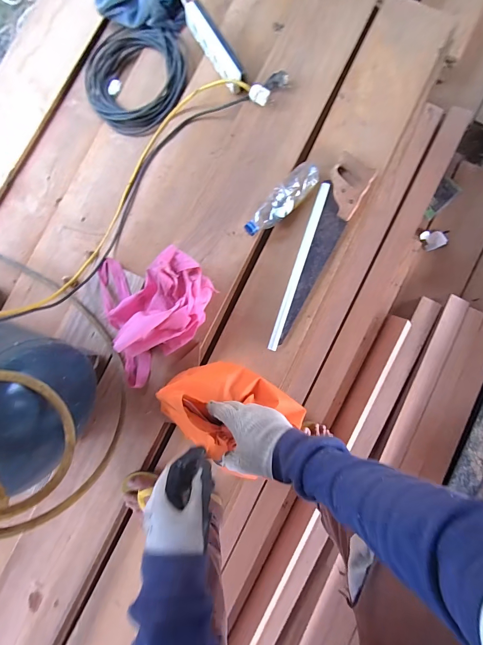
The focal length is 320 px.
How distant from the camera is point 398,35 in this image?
855 millimetres

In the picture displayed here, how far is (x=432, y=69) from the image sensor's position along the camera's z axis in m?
0.834

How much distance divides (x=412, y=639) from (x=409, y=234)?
39.42 inches

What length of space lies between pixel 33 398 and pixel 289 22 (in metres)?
1.101

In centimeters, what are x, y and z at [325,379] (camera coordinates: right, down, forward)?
(26.7, 17.9, 101.6)

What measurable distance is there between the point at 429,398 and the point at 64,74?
1478 mm

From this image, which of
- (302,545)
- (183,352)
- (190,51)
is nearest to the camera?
(183,352)

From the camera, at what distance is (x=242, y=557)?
3.299 ft

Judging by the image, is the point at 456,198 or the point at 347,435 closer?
the point at 347,435

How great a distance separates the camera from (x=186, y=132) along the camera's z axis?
33.72 inches

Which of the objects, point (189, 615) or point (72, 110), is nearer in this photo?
point (189, 615)

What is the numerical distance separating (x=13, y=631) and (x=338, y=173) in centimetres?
138.3

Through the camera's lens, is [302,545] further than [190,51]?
Yes

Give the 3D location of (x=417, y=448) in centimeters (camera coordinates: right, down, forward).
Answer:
(55.3, 39.6, 101.1)

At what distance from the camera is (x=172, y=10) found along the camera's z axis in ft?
2.991

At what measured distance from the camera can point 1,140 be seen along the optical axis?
0.910 metres

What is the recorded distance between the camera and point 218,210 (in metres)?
0.826

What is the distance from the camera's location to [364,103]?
0.831 meters

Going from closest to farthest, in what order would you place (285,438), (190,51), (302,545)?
(285,438)
(190,51)
(302,545)

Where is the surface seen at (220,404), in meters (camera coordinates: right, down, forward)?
(-0.034, 0.135, 0.528)

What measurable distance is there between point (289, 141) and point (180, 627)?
925 mm

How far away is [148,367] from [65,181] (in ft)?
2.045

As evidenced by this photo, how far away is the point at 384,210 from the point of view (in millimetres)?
1049
